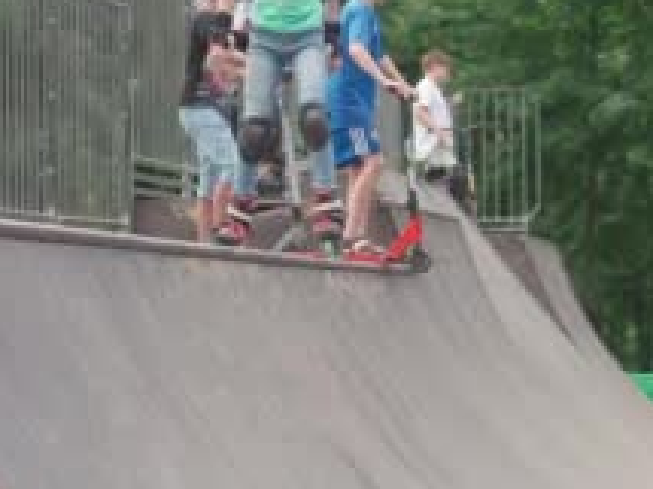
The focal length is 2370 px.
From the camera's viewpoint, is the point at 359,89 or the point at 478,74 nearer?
the point at 359,89

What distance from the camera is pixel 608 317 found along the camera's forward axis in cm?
5880

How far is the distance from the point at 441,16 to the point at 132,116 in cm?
3102

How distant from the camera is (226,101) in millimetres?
12002

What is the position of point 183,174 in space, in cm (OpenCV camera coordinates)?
(-88, -43, 1479)

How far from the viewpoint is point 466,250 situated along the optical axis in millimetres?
13731

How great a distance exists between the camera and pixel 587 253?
4518cm

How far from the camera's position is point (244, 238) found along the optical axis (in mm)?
11330

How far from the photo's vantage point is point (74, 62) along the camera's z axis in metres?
12.1

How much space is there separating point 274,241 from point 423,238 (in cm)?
133

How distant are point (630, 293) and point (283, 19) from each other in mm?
45406

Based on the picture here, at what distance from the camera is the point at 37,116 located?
37.9 feet

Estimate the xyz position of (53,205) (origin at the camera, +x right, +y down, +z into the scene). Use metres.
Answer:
(-1.36, -0.20, 12.02)

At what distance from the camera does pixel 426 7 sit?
44.5 m

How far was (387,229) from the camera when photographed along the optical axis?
13.2 meters

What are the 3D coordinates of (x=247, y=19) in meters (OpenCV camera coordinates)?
(-0.39, -1.11, 11.85)

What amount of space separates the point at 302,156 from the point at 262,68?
4699 millimetres

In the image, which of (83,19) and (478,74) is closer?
(83,19)

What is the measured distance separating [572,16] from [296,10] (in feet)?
106

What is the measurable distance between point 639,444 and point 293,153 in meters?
2.89
